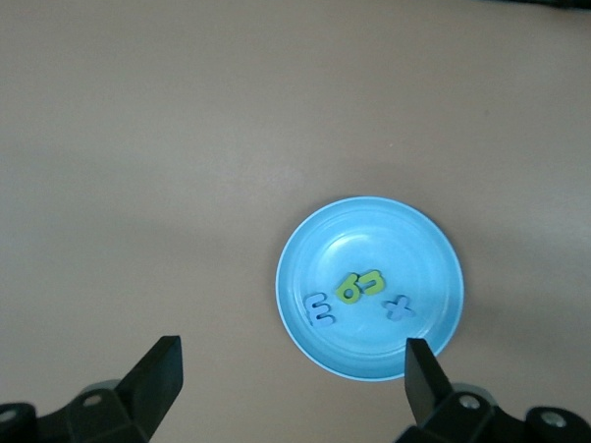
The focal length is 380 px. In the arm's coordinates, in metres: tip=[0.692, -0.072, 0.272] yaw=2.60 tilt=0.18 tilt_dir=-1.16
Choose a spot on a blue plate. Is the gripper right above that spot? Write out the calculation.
Blue plate: at (369, 275)
Spot straight below the gripper: (343, 272)
Offset right in the picture ≈ 0.029 m
Offset up in the picture ≈ -0.002 m
Picture right, in the arm's axes = (cos(yaw), sin(yaw)) = (cos(2.60), sin(2.60)) = (-0.857, 0.516)
Picture up, in the arm's axes = (-sin(yaw), cos(yaw)) = (-0.516, -0.857)
Move = offset right × picture right + offset up × picture up = 0.029 × (-0.857, 0.516) + (-0.002) × (-0.516, -0.857) = (-0.024, 0.017) m
Goal = tip + move = (0.692, -0.072) + (-0.024, 0.017) = (0.668, -0.055) m
Length of the move = √((-0.024)² + 0.017²) = 0.029 m
Lined up (within 0.02 m)? 0.029 ≥ 0.02, so no
